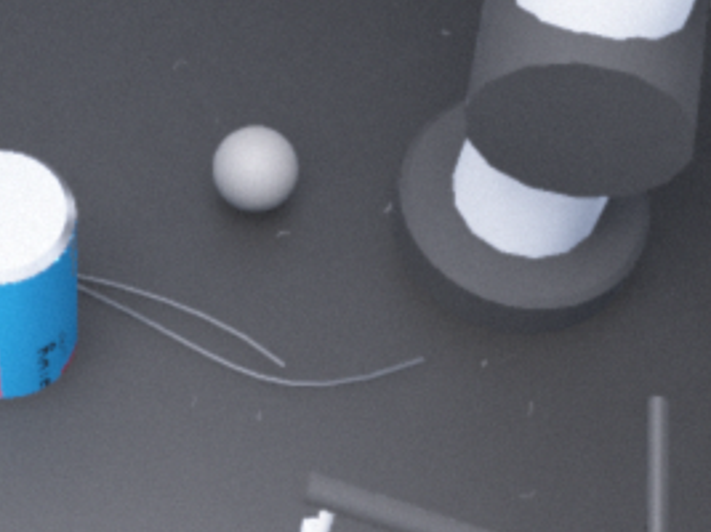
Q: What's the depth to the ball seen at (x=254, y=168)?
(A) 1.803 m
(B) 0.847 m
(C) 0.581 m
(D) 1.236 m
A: B
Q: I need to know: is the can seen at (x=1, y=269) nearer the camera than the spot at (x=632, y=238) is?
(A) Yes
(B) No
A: A
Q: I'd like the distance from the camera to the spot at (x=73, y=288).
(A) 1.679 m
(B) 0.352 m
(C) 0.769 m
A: C
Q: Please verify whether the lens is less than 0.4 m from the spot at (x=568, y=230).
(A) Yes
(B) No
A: B
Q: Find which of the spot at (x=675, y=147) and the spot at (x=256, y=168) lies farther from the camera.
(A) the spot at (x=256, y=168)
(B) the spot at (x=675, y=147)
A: A
